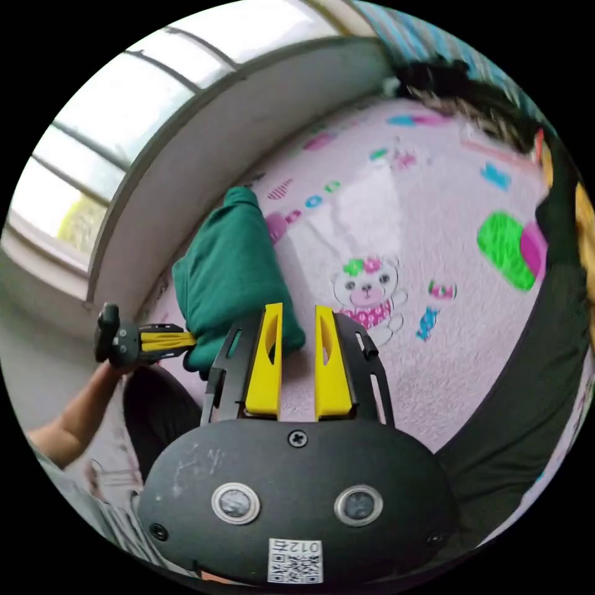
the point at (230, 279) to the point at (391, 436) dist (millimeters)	266
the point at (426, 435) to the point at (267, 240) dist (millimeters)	378
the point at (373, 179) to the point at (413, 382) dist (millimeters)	386
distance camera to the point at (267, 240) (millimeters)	290
